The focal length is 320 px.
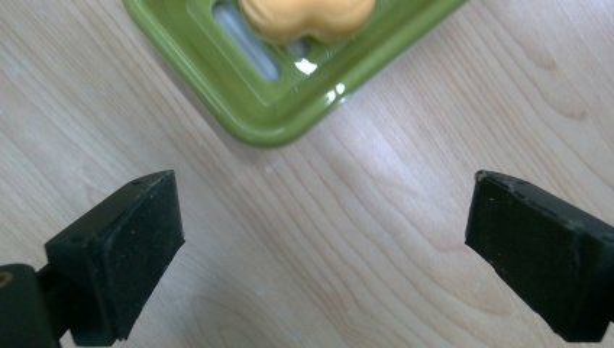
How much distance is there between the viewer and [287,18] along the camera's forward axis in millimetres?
119

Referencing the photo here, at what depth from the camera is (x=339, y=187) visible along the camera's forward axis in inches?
6.43

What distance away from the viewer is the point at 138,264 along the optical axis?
2.78 inches

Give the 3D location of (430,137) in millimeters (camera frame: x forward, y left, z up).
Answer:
(164, -65, 19)

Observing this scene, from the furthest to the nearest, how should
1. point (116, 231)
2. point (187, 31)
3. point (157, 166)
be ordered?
point (157, 166)
point (187, 31)
point (116, 231)

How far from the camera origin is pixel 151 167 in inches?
6.11

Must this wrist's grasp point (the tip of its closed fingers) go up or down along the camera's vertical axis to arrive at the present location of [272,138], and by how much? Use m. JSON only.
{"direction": "up", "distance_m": 0.019}

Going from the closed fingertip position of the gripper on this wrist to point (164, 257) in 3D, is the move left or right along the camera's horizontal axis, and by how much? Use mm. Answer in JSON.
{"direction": "left", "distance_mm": 47}

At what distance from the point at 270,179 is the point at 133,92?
7.7 cm

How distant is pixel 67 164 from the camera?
0.498ft

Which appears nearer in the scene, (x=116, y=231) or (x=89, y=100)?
(x=116, y=231)

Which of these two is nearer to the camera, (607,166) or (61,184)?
(61,184)

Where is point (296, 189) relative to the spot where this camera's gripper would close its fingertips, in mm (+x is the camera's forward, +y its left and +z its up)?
(49, 14, -1)

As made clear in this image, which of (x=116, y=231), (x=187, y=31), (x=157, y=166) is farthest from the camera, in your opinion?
(x=157, y=166)

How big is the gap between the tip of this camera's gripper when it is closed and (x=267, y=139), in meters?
0.030

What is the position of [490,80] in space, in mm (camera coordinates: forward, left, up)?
(164, -96, 49)

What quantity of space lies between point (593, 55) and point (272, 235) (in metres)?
0.194

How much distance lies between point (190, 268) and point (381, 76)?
5.47 inches

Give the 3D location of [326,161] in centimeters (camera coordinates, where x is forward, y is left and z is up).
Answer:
(16.1, -1.0, 0.6)

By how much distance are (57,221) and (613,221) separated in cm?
29.9

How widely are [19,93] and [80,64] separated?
0.031m

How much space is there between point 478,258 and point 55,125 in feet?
0.749

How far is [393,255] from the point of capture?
0.170 m

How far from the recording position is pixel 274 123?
0.374 feet

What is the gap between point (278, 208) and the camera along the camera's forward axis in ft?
0.532

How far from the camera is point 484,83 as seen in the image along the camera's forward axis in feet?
0.537

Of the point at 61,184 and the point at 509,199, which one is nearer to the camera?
the point at 509,199
